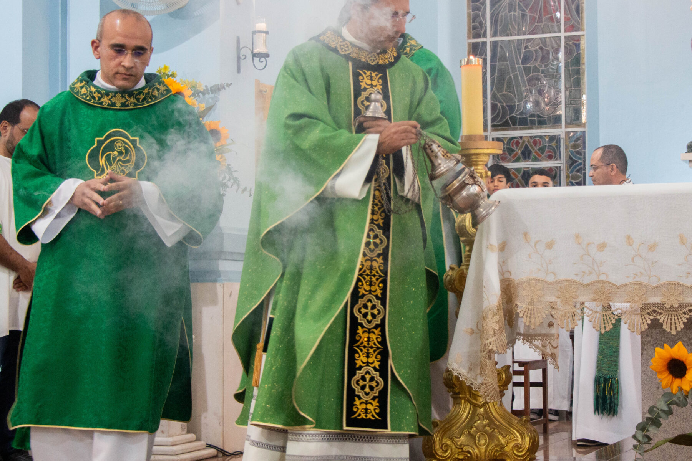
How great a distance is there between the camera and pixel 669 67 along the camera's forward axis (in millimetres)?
8946

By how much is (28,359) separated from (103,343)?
0.23 metres

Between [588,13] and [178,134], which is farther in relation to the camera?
[588,13]

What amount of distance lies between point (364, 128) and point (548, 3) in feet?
22.9

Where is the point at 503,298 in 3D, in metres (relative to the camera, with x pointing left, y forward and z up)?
(-0.51, 3.23, -0.22)

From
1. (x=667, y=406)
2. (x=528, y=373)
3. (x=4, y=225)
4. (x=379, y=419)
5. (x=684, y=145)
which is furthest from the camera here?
(x=684, y=145)

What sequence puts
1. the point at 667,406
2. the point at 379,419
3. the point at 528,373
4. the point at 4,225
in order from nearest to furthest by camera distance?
the point at 667,406
the point at 379,419
the point at 4,225
the point at 528,373

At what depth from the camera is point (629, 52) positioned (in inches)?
359

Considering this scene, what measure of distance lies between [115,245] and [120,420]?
542 millimetres

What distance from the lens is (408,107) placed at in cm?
361

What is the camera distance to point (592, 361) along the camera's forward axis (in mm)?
5510

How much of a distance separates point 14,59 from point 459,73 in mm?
4990

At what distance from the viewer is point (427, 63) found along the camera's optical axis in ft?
13.7

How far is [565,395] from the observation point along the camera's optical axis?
6983 millimetres

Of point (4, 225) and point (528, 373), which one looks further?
point (528, 373)

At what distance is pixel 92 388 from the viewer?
3037mm

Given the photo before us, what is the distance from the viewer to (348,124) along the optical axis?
3530mm

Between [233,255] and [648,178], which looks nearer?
[233,255]

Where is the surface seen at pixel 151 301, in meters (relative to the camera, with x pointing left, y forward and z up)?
(0.61, 3.17, -0.22)

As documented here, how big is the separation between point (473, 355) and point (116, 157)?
133 cm

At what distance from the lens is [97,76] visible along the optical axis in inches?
133

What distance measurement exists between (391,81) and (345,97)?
19cm

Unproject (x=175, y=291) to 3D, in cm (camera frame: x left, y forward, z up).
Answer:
(55, 328, -20)
